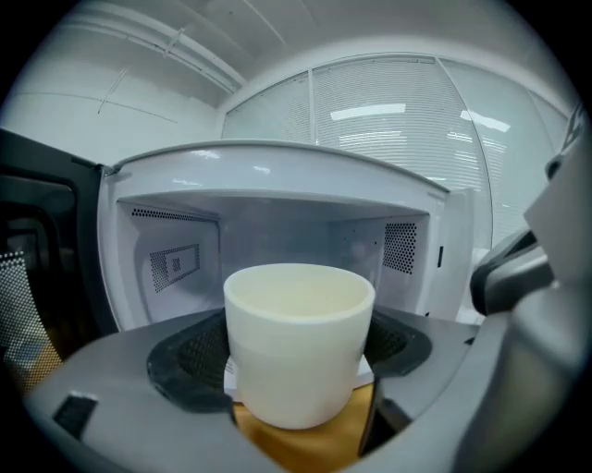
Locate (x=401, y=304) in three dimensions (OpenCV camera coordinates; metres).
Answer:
(0.125, 0.079, 0.133)

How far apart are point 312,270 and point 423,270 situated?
0.399 ft

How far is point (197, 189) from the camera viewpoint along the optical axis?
77 millimetres

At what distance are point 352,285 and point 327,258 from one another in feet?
0.969

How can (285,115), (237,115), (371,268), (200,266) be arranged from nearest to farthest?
(371,268) → (200,266) → (285,115) → (237,115)

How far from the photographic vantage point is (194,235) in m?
0.246

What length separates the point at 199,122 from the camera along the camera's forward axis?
1.295 meters

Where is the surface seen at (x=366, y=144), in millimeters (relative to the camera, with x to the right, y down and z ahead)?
(431, -569, 705)

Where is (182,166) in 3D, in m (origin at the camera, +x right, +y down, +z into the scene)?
(-0.076, -0.047, 0.072)

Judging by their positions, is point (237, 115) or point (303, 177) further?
point (237, 115)

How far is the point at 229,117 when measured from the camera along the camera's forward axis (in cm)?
135.8

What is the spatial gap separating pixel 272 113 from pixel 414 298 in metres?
1.564

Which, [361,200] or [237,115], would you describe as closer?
[361,200]

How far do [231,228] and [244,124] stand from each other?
5.071ft

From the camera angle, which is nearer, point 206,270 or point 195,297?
point 195,297

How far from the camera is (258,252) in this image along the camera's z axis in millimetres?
353

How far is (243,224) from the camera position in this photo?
33.6cm

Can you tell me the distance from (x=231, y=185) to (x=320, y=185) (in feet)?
0.186

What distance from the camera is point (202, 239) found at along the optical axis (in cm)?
27.7

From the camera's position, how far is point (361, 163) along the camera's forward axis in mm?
89

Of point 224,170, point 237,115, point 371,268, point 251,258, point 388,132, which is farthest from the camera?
point 237,115

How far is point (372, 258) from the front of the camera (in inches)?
7.80

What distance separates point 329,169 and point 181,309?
28.1 centimetres
